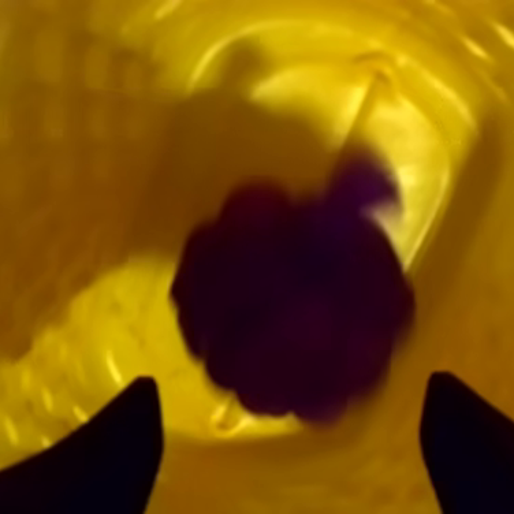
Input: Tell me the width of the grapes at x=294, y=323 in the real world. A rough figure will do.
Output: 93 millimetres.
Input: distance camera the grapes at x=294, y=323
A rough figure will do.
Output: 208 millimetres.
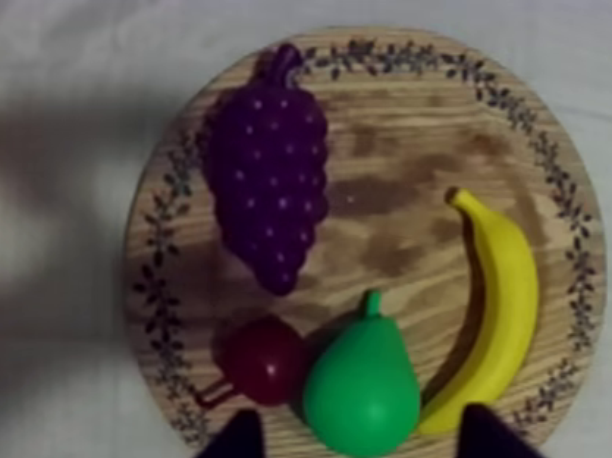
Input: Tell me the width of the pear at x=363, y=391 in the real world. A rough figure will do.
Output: 67 millimetres.
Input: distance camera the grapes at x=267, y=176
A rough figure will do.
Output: 296 millimetres.
